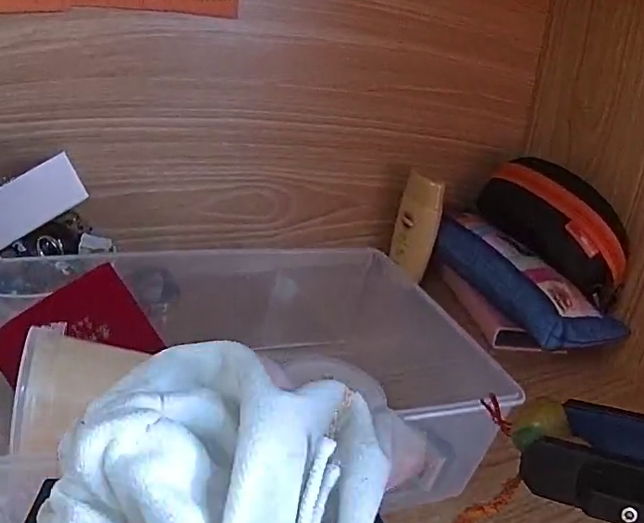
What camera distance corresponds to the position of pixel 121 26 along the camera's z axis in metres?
0.353

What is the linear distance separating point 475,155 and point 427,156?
59 millimetres

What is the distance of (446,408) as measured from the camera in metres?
0.238

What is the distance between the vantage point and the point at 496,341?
0.448 metres

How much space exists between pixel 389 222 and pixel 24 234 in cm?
33.1

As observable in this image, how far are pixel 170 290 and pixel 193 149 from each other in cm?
13.5

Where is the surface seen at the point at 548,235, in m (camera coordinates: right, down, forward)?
(0.192, -0.027, 0.454)

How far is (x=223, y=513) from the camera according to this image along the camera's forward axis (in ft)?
0.271

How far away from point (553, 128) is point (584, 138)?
0.129 feet

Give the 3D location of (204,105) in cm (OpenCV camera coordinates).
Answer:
(-8.3, -11.8, 40.7)

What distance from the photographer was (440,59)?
48.4 cm

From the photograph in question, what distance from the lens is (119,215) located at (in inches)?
16.08

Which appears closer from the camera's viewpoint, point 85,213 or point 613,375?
point 85,213

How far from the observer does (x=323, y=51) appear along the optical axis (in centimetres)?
43.3

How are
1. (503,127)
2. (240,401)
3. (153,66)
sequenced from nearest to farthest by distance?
(240,401) → (153,66) → (503,127)

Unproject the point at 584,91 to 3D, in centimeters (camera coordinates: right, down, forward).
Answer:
(25.3, -16.6, 48.5)

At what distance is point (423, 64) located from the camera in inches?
18.84

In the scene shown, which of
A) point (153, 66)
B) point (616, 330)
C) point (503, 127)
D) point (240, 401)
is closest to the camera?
point (240, 401)

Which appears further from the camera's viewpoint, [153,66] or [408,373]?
[153,66]

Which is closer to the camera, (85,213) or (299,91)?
(85,213)

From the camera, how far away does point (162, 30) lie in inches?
14.49

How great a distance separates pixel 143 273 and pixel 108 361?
13.1cm

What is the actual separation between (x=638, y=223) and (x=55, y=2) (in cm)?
48.6
